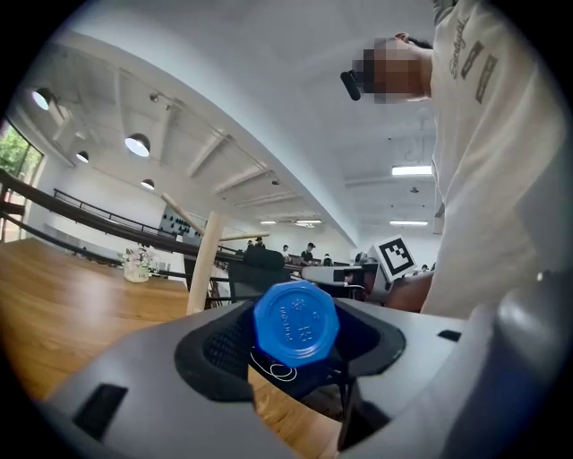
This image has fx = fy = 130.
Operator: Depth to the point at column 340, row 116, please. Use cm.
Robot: 196.7 cm.
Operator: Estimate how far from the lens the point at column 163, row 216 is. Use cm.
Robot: 503.5 cm.
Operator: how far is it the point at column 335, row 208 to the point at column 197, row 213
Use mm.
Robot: 5967 mm.
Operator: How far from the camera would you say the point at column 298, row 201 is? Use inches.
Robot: 206.5 in.
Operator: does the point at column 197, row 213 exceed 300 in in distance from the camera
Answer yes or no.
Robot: No.
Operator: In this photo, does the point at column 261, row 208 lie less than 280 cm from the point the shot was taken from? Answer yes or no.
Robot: No.
